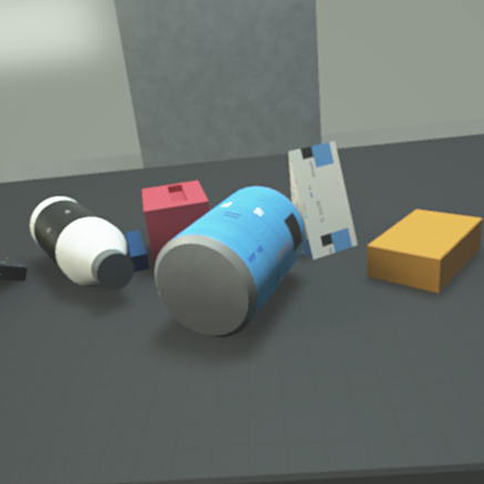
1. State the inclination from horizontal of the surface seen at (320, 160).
73°
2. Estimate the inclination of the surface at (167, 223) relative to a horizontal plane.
90°
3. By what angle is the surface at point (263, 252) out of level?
63°
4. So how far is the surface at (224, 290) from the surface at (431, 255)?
152 millimeters
